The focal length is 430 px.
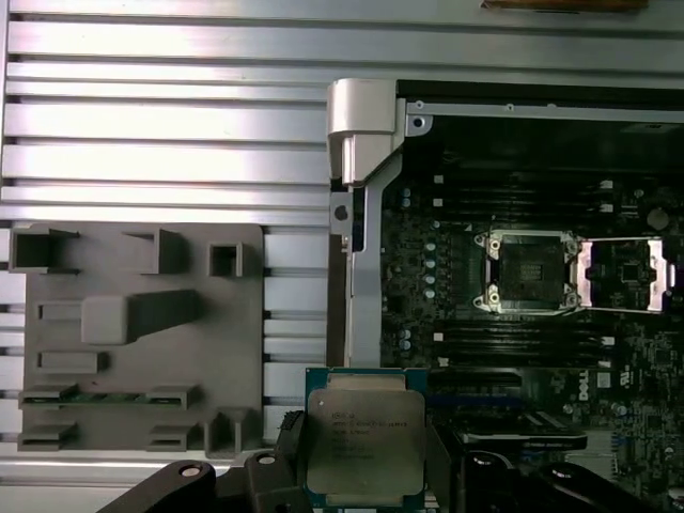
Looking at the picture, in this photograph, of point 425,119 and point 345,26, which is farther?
point 345,26

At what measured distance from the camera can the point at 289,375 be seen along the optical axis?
1.286ft

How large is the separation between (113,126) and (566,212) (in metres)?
0.43

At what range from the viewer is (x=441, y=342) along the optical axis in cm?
37.0

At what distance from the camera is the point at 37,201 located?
0.40 metres

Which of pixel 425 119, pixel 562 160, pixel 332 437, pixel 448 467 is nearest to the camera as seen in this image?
pixel 448 467

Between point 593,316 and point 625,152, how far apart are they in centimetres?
14.8

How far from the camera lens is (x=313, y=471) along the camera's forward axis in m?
0.15

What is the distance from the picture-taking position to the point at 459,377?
0.37m

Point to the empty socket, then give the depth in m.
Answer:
[530, 273], 0.374 m

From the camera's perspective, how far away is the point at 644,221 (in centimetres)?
37.8

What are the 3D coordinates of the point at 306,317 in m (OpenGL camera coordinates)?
(-0.032, -0.052, -0.393)

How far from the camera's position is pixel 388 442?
15.2 centimetres

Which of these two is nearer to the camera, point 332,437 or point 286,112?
point 332,437

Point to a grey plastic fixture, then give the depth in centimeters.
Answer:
[133,338], 25.7 centimeters

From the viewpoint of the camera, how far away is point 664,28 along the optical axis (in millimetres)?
403

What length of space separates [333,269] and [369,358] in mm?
160

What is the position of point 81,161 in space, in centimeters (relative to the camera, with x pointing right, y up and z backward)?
(-24.6, 9.5, -39.8)

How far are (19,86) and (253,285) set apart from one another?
0.30m

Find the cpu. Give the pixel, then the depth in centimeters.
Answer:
[363,435], 15.2 centimeters
